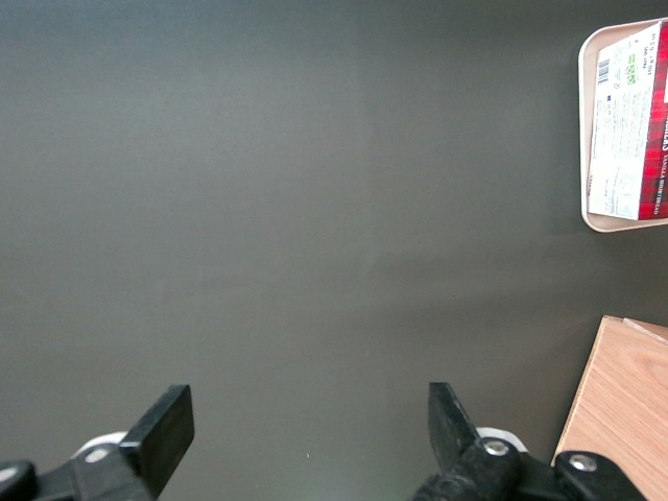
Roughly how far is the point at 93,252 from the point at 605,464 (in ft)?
2.074

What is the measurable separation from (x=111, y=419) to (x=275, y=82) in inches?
21.90

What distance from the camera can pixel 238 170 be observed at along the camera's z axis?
1.794 feet

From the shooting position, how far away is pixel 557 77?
1.700 ft

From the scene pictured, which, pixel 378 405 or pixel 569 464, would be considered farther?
pixel 378 405

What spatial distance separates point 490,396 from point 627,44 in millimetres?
487

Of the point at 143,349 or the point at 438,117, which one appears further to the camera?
the point at 143,349

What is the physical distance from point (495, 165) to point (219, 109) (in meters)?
0.374

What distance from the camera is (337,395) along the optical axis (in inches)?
24.31

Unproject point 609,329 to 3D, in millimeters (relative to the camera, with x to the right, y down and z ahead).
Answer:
(386, 104, 570)

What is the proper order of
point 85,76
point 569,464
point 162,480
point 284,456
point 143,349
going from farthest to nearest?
1. point 284,456
2. point 143,349
3. point 85,76
4. point 162,480
5. point 569,464

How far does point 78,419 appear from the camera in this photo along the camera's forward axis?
2.038 ft

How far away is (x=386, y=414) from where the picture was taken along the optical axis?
2.051 ft

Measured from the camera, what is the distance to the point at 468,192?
0.550 meters

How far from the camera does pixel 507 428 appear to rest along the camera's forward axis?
0.629 meters

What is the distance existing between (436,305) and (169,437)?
504 millimetres

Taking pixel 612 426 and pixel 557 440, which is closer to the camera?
pixel 612 426

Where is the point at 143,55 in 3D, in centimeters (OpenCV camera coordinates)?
(-24.8, -25.6, 51.5)

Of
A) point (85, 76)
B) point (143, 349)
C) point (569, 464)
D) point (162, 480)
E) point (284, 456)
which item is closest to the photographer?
point (569, 464)

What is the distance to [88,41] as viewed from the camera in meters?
0.512

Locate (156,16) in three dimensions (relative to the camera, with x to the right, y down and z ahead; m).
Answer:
(-0.228, -0.302, 0.506)

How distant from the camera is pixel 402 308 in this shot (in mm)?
586

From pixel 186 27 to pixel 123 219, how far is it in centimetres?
26.7
